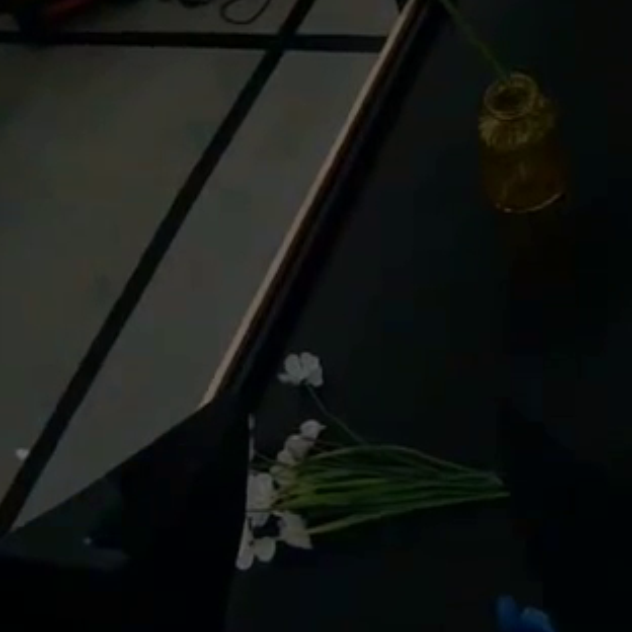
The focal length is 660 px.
Range to the amber vase at pixel <525, 169>? In cm, please. Leave out the unit. 45.8
So how long's the amber vase at pixel <525, 169>? In cm, please. Leave out the unit. 10.0
Determine the physical width of the amber vase at pixel <525, 169>. In cm, please. Leave out the unit. 5.1
